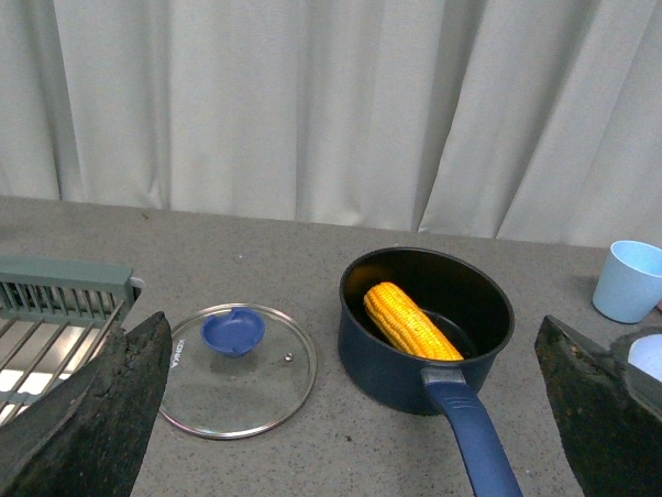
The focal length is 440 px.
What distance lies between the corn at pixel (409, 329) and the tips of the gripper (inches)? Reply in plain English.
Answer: About 13.8 inches from the corn at pixel (409, 329).
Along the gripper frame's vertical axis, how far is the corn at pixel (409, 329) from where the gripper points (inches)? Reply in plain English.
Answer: Move the gripper 8.6 inches down.
